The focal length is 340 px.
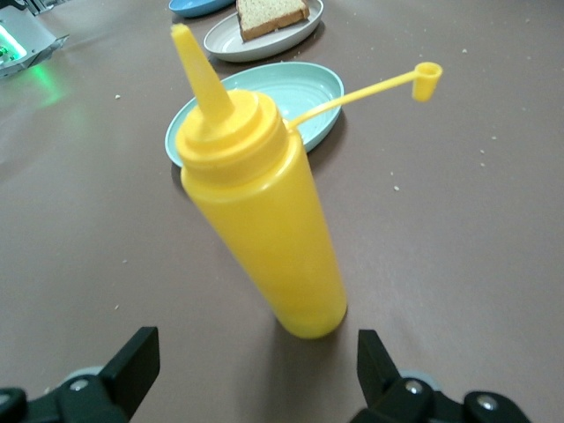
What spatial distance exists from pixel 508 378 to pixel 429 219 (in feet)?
0.360

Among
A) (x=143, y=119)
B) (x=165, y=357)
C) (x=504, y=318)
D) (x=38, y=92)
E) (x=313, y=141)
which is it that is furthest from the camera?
(x=38, y=92)

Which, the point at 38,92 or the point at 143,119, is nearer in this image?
the point at 143,119

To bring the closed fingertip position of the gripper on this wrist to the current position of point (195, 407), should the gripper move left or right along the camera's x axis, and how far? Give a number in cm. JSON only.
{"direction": "left", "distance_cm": 4.3}

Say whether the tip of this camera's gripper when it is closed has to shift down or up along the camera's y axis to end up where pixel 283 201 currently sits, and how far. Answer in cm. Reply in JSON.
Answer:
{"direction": "up", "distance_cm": 6.4}

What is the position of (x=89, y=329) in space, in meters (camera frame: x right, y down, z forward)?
(-0.152, 0.091, 0.264)

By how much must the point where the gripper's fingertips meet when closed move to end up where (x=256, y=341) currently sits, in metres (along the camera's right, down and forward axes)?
(-0.007, 0.024, 0.058)

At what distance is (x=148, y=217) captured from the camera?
0.335 m

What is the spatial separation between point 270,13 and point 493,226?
1.611 feet

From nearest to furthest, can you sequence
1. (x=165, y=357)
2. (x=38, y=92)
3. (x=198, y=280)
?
(x=165, y=357), (x=198, y=280), (x=38, y=92)

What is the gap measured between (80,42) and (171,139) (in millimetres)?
732

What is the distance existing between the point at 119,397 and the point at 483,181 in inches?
10.50

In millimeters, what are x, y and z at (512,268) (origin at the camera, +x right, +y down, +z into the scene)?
(141, 34, 209)

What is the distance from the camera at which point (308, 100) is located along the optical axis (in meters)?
0.384

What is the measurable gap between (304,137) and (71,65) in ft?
2.267

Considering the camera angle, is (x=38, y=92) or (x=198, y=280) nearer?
(x=198, y=280)

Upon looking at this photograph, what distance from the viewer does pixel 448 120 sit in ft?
1.026

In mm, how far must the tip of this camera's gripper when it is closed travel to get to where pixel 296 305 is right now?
25

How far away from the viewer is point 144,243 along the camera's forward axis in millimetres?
312

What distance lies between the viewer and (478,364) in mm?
180

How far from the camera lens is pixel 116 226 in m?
0.339

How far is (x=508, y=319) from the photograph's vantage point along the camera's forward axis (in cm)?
19.1

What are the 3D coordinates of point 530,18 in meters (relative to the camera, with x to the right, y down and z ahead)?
(0.283, -0.224, 0.390)

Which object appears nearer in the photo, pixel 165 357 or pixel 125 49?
pixel 165 357

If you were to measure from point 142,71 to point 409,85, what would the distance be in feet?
1.550

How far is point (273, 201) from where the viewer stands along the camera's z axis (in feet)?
0.386

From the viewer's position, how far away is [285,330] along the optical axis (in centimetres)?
22.2
